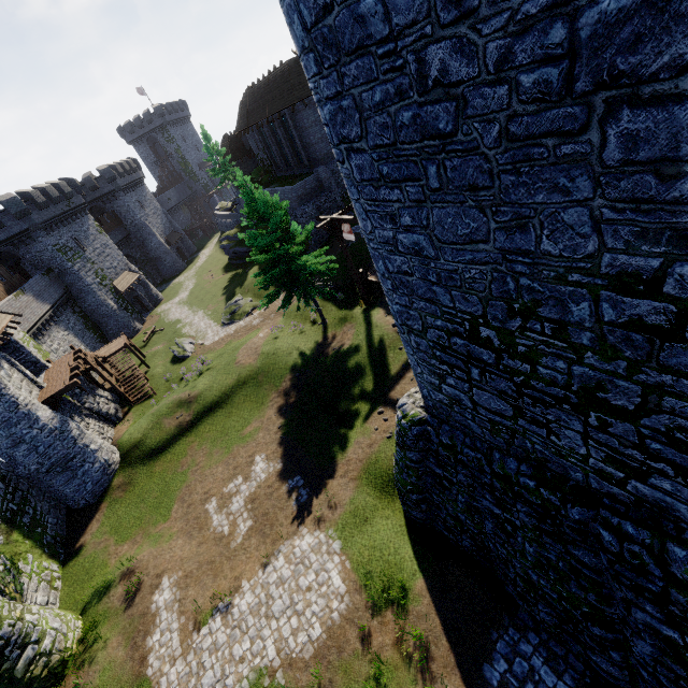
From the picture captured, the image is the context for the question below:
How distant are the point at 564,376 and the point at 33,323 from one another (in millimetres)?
38854

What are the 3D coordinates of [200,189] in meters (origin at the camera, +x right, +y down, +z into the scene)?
(-31.84, -34.22, 76.31)

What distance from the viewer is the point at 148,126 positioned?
6900 centimetres

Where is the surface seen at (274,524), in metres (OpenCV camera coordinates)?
(-2.98, 7.73, 14.77)

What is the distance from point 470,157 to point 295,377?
1929cm

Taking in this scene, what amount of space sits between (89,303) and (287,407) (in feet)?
105

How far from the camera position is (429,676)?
29.0 ft

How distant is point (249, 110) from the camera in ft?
132

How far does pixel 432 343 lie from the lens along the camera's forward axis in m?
6.88

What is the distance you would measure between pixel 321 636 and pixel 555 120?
13703mm

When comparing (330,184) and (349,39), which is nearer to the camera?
(349,39)

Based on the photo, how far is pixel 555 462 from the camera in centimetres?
618

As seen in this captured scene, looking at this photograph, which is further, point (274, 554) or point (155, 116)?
point (155, 116)

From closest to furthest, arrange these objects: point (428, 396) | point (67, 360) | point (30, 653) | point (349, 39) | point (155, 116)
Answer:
1. point (349, 39)
2. point (428, 396)
3. point (30, 653)
4. point (67, 360)
5. point (155, 116)

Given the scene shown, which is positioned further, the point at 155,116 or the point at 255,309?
the point at 155,116

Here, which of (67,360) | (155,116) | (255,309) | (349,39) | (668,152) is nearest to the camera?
(668,152)

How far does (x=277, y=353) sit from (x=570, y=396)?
21138mm

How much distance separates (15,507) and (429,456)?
2101 centimetres

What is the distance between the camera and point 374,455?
15195 millimetres

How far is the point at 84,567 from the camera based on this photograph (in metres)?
17.0

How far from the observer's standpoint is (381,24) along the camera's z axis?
366 centimetres

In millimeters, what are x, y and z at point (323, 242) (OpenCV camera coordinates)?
(-2139, -10364, 35094)

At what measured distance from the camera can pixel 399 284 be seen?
6.48 meters
